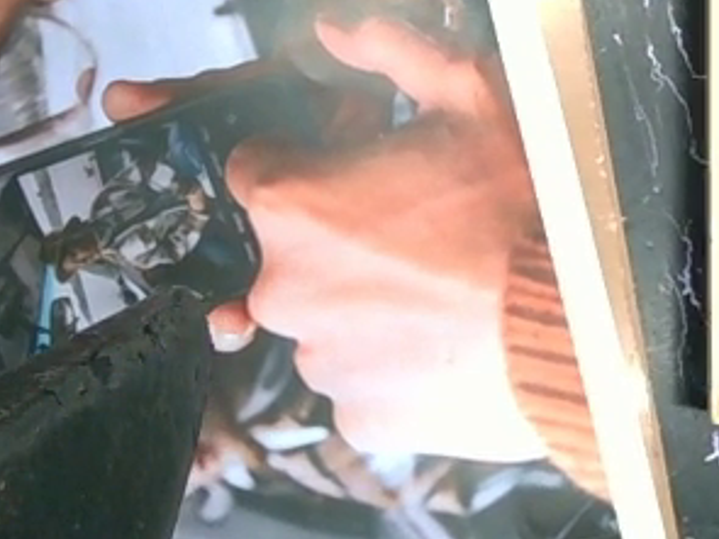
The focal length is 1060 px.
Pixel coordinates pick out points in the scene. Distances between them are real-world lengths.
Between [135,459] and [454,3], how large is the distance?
274 mm

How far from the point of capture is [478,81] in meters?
0.37

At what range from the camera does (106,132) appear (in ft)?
1.20

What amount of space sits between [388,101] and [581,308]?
0.10 metres

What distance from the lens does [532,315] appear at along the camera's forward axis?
0.39m

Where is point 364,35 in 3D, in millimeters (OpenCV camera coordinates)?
(3, -82, 369)

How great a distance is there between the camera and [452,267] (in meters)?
0.38

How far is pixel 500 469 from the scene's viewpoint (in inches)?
15.37

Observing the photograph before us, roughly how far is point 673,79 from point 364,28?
0.12 meters

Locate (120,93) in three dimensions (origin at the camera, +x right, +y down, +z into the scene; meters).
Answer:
(-0.077, -0.059, 0.364)

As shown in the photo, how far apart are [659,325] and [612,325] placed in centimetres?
2.3

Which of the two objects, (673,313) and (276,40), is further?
(673,313)

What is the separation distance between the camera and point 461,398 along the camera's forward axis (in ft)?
1.27

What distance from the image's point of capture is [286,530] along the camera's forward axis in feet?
1.26

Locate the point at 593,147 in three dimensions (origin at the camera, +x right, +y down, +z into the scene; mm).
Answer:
(87, -45, 380)

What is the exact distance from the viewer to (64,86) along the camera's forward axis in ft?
1.19

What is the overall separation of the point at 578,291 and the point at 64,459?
0.29m

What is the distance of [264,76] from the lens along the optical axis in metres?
0.37

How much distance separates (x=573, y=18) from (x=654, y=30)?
34mm
